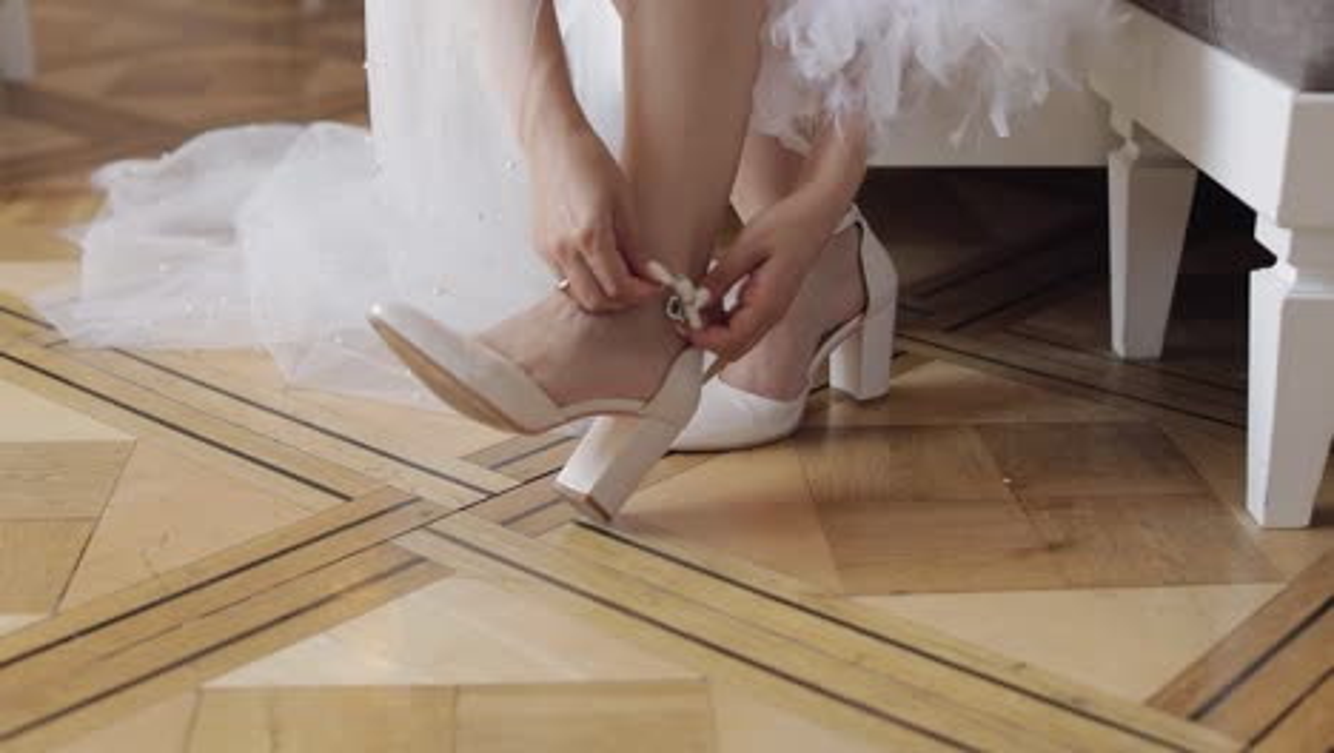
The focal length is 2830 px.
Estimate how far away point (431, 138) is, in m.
2.237
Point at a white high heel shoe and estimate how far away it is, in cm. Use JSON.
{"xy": [540, 412], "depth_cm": 183.8}
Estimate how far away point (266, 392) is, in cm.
215.2
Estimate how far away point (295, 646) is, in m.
1.738
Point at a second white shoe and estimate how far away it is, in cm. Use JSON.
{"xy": [842, 352], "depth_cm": 215.9}
